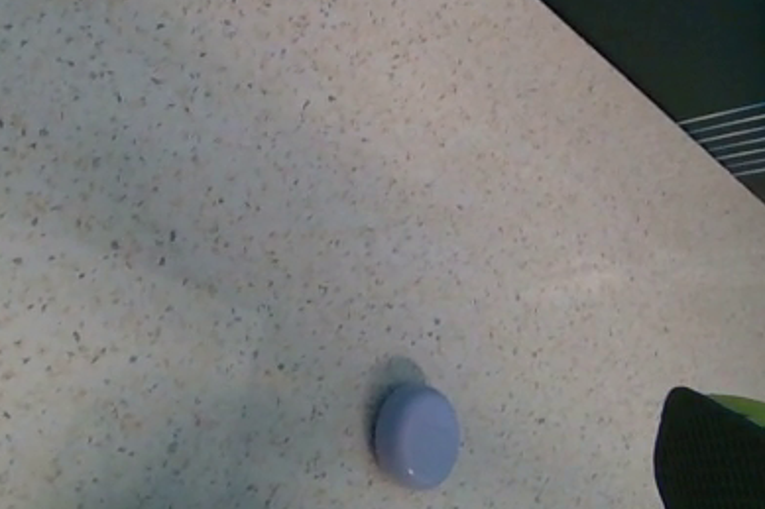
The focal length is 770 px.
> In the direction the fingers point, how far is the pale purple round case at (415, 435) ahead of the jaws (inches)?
Only counting the approach direction, the pale purple round case is forward of the fingertip plane by 7.6 in.
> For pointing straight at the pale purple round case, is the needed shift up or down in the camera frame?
Seen from the hand camera, aiming at the pale purple round case calls for a shift down.
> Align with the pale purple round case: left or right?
Measured against the claw, the pale purple round case lies right.
